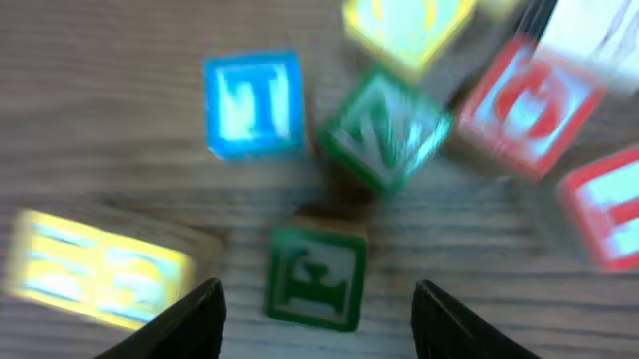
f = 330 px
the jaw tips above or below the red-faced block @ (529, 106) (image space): below
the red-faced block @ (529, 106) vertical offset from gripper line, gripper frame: up by 52 mm
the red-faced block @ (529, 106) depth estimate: 91 mm
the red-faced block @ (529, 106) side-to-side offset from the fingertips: right by 60 mm
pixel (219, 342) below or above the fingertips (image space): below
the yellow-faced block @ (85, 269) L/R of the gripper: left
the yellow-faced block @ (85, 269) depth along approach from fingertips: 12 mm
